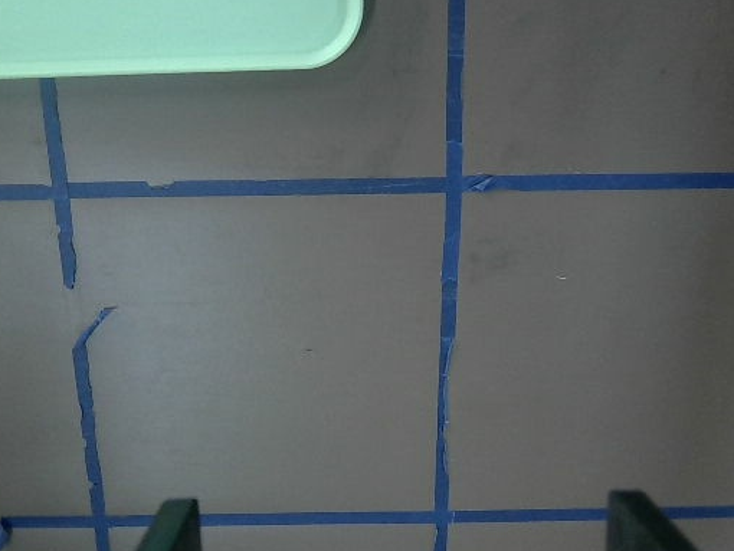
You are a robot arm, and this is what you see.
Compared with the surface at (160, 89), is the surface at (369, 540) closer to the camera? Return a boolean.
Answer: false
At what distance from the camera does the surface at (241, 400) appear?
Answer: about 17.8 inches
how far away is the surface at (474, 374) from the camera in this shot
Answer: about 17.9 inches
What's the depth to the surface at (475, 171)?
Answer: about 16.3 inches
how far away is the surface at (524, 328) from the camera in this shot
Answer: about 17.6 inches
camera to the surface at (242, 92) distance pls
Answer: about 15.6 inches
